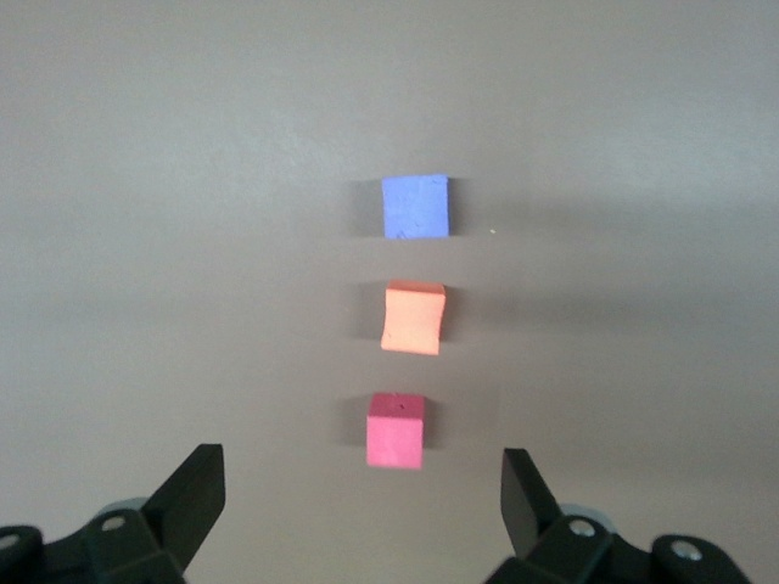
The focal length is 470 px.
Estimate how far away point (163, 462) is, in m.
0.603
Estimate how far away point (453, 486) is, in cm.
58.3
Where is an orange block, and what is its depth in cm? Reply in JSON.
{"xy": [413, 318], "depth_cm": 47.6}
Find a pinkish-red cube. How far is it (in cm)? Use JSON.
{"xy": [396, 430], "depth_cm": 50.8}
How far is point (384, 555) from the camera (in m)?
0.614
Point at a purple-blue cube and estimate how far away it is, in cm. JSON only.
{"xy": [415, 208], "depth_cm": 44.9}
